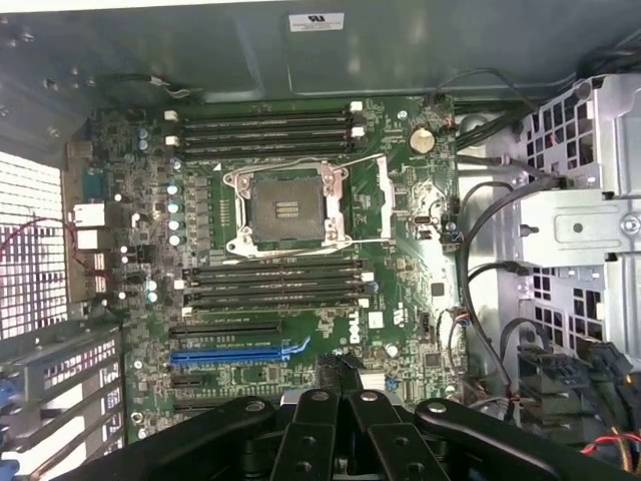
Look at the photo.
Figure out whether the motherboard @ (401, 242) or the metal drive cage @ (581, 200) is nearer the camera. Closer: the metal drive cage
